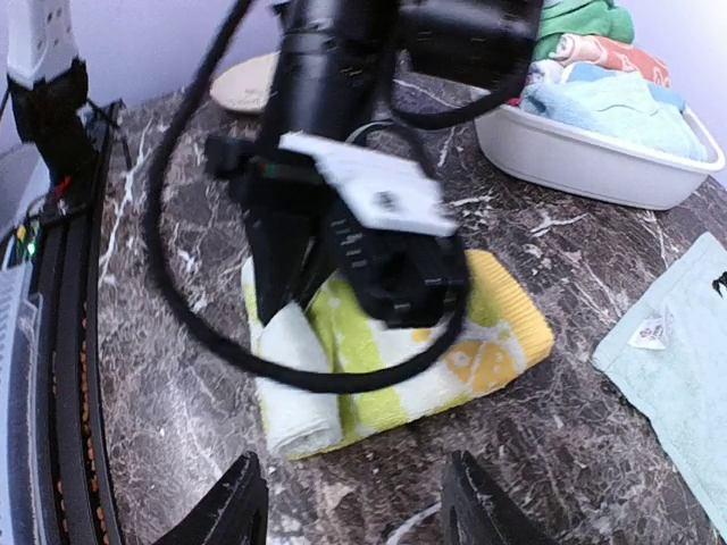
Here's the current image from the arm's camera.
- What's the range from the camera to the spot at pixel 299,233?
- about 17.8 centimetres
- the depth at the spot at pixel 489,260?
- about 21.9 centimetres
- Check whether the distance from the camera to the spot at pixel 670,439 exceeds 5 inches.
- yes
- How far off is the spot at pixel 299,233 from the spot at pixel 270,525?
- about 14.8 centimetres
